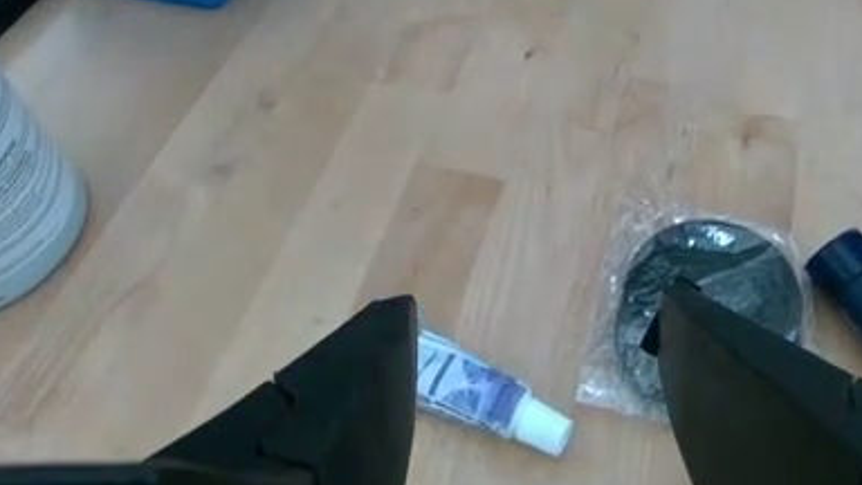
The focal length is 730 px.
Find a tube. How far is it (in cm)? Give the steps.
Location: (483, 398)
Edge pixels: (473, 427), (501, 371)
Size in pixels = sqrt((501 - 473)^2 + (427 - 371)^2) = 63 px
Actual size: about 2.4 cm
Depth = focal length * actual size / size in pixels = 730 * 2.4 / 63 = 27.8 cm
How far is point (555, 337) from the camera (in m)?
0.322
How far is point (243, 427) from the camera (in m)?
0.065
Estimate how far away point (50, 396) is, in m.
0.320
